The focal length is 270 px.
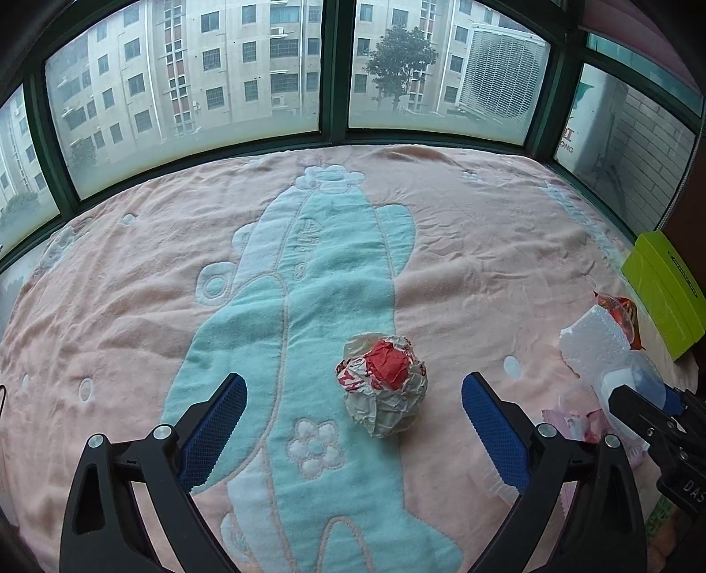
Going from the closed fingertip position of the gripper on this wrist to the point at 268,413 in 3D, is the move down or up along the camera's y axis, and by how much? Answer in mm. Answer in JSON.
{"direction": "down", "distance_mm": 43}

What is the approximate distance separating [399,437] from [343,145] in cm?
47.8

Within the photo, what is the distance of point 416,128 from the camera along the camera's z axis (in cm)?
51.8

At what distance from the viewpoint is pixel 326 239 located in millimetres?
279

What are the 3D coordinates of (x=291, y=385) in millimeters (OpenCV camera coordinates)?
(-43, 60, 183)

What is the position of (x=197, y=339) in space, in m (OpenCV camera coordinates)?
(-0.128, 0.032, 0.197)

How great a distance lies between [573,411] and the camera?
165 millimetres

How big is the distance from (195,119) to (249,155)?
142 mm

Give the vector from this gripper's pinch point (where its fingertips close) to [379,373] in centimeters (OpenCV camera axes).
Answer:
(1.5, 0.4, 1.0)

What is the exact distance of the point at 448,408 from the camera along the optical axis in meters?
0.175

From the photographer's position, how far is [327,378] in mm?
186

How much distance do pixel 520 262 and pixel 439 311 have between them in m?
0.146

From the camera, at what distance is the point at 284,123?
0.431m

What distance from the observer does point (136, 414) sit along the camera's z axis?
149 mm

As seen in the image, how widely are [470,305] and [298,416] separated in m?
0.175

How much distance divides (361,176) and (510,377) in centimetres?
32.8

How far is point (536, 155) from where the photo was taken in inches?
23.15

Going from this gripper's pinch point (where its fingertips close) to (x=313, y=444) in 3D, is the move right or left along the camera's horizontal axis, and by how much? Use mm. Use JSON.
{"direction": "left", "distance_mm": 25}

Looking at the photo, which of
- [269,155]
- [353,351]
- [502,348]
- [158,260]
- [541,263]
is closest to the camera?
[353,351]

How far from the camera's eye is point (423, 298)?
0.772ft

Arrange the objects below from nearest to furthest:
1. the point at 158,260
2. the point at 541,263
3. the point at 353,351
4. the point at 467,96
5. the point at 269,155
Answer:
the point at 353,351 < the point at 158,260 < the point at 541,263 < the point at 269,155 < the point at 467,96

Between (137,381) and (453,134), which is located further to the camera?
(453,134)

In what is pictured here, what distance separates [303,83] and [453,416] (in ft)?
1.796

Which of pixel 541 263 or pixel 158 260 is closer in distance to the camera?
pixel 158 260

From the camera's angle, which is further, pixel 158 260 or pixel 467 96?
pixel 467 96

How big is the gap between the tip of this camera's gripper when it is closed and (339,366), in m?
0.024

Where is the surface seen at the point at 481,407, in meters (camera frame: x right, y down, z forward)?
(0.051, 0.042, 0.092)
